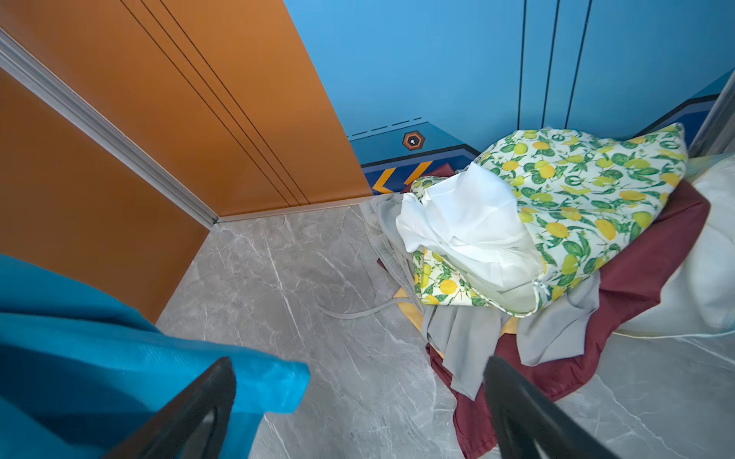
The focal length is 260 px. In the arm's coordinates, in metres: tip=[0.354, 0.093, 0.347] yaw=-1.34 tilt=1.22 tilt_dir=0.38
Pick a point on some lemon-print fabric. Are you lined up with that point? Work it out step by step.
Lemon-print fabric: at (593, 187)
Where the gripper would land if lowered straight down: (456, 435)
Offset right in the image ~ 0.246 m
Offset up in the image ~ 0.235 m
Image right, in the arm's axes = (cos(yaw), sin(yaw)) = (cos(-1.34), sin(-1.34)) = (0.229, -0.973)
Image up, in the arm's axes = (-sin(yaw), cos(yaw)) = (0.973, 0.229)
Move = offset right * image right + offset up * image up = 0.246 * (0.229, -0.973) + 0.235 * (0.973, 0.229) = (0.285, -0.186) m
Target = tip + move = (0.354, 0.093) + (0.285, -0.186) = (0.639, -0.093) m
Distance to move = sqrt(0.285**2 + (-0.186)**2) = 0.340 m
Lined up (within 0.02 m)? 0.340 >= 0.02, so no
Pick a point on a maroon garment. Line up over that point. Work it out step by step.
Maroon garment: at (636, 273)
Where the gripper would land if lowered straight down: (456, 435)
Offset right in the image ~ 0.236 m
Offset up in the image ~ 0.126 m
Image right, in the arm's axes = (cos(yaw), sin(yaw)) = (cos(-1.34), sin(-1.34)) = (0.229, -0.973)
Image up, in the arm's axes = (-sin(yaw), cos(yaw)) = (0.973, 0.229)
Move = offset right * image right + offset up * image up = 0.236 * (0.229, -0.973) + 0.126 * (0.973, 0.229) = (0.177, -0.201) m
Target = tip + move = (0.354, 0.093) + (0.177, -0.201) = (0.531, -0.108) m
Distance to move = sqrt(0.177**2 + (-0.201)**2) = 0.268 m
Already lined up (within 0.02 m)? 0.268 >= 0.02, so no
